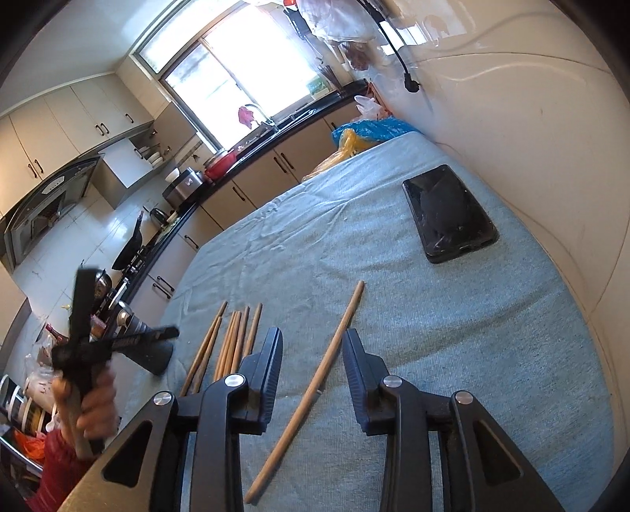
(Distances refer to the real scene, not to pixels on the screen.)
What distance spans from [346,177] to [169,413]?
1.558 feet

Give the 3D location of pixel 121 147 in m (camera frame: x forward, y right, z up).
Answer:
(1.308, -1.526, 1.009)

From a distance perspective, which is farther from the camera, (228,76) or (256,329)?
(228,76)

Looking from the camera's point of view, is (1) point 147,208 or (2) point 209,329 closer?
(2) point 209,329

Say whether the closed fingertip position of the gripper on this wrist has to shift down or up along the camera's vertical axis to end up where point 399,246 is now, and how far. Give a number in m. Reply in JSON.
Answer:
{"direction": "up", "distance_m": 0.065}

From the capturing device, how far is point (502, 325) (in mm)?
131

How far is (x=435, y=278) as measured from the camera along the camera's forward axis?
0.197 m

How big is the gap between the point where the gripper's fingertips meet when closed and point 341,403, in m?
0.080

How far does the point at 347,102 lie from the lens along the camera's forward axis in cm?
113.3

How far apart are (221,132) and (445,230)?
2292mm

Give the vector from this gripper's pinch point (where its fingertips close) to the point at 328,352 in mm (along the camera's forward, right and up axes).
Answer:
(73, 15, -34)

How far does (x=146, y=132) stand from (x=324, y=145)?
179.2 cm

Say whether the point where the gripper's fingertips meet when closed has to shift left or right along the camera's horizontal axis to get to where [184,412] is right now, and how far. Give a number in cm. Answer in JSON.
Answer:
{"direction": "left", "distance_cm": 4.3}

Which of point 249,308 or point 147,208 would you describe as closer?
point 249,308

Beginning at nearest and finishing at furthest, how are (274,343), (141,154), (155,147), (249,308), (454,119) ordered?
(274,343) < (249,308) < (454,119) < (141,154) < (155,147)

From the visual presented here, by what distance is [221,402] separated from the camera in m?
0.065

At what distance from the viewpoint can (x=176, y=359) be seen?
0.356 meters

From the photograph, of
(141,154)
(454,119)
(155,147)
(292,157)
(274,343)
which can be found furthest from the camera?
(155,147)

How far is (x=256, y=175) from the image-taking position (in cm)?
150.1

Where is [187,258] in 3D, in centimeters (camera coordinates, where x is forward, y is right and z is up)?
(141.7, -79.1, 8.5)

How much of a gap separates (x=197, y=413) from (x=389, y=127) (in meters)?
0.911

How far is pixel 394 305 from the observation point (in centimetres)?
20.5

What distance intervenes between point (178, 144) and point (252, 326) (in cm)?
229.1

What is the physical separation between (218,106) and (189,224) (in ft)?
3.868

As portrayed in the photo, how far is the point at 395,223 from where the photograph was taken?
27.9cm

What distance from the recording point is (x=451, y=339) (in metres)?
0.152

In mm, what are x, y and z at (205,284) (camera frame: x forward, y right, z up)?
(499, -232, -26)
